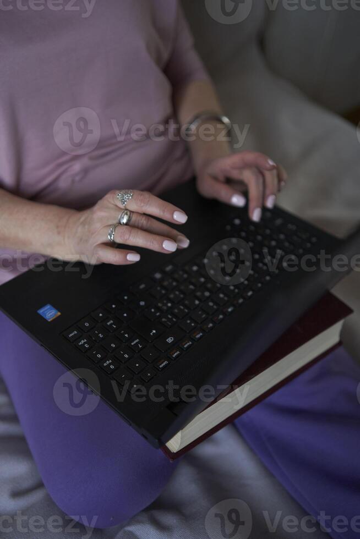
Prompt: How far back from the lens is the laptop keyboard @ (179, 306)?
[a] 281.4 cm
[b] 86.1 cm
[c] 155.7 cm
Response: [b] 86.1 cm

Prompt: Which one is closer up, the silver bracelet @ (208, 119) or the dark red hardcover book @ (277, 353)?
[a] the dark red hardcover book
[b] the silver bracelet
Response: [a] the dark red hardcover book

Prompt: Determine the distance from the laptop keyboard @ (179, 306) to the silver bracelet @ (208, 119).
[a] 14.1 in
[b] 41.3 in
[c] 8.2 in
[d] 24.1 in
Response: [a] 14.1 in

